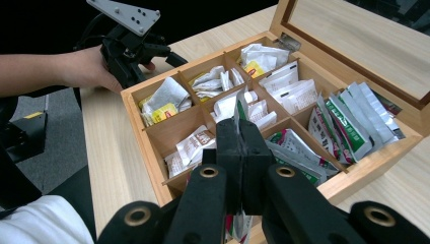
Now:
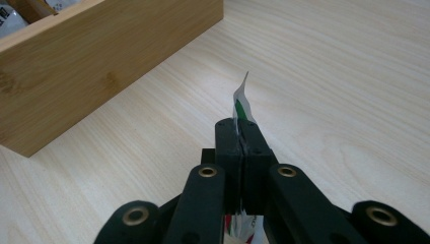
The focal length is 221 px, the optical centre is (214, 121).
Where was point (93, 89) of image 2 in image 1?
out of view
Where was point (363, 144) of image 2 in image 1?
out of view
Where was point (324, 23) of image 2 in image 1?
out of view
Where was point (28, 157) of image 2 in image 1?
out of view
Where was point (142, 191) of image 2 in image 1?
out of view
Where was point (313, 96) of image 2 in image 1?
out of view
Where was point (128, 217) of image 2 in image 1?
on the gripper
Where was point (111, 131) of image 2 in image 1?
out of view
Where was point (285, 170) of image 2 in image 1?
on the gripper
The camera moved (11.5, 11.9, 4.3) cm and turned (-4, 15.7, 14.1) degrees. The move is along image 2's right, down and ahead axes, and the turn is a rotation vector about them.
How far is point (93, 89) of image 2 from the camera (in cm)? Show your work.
Match in image 1: out of view, so can't triangulate
Depth by eye ≈ 17.7 cm
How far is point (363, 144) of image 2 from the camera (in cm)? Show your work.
Match in image 1: out of view, so can't triangulate
Depth by eye ≈ 16.1 cm
